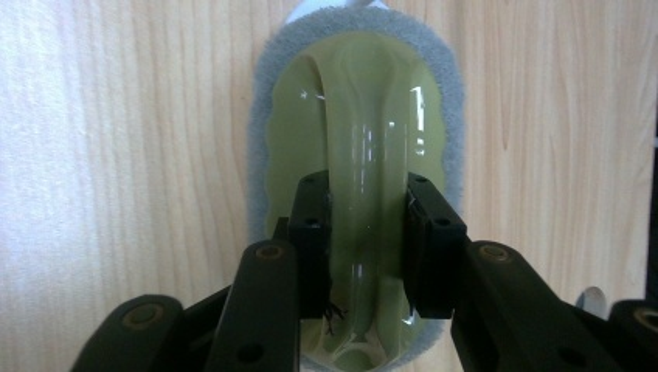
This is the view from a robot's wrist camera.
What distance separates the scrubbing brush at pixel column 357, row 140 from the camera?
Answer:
About 8.7 centimeters.
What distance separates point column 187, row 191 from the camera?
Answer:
About 14.5 centimeters.
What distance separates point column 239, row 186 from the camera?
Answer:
About 15.3 centimeters.
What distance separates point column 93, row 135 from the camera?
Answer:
About 12.9 centimeters.
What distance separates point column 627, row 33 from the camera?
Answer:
About 26.8 centimeters.
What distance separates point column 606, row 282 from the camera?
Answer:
About 28.6 centimeters.
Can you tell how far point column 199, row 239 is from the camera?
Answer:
Depth: 14.8 centimeters.
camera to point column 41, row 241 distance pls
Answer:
Close to 12.5 centimeters.
